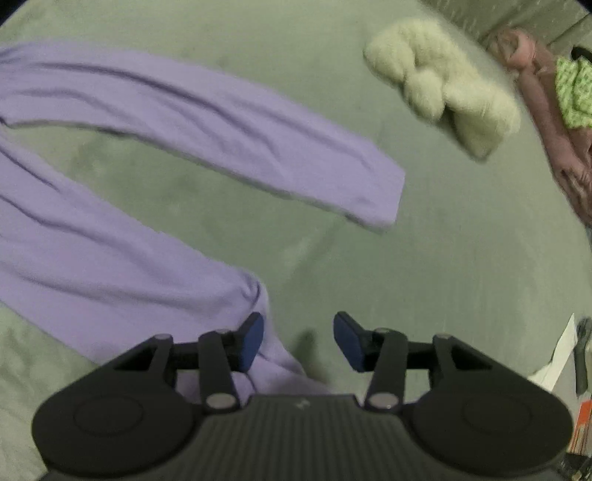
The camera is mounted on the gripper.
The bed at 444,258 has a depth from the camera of 27.5 centimetres.
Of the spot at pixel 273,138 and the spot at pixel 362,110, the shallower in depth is the spot at pixel 273,138.
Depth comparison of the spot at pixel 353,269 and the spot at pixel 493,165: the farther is the spot at pixel 493,165.
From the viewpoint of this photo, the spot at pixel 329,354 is 20.3 centimetres away.
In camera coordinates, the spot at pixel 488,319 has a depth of 28.5 centimetres.
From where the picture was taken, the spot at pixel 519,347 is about 30.3 centimetres away.
